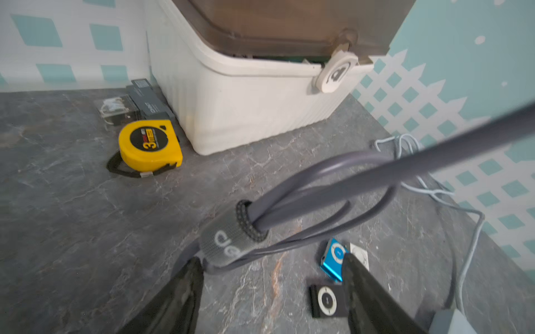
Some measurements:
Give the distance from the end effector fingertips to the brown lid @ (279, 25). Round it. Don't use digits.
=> Seventeen centimetres.
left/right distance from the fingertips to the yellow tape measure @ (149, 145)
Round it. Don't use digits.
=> Left thirteen centimetres.
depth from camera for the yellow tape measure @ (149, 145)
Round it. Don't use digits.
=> Twenty centimetres.
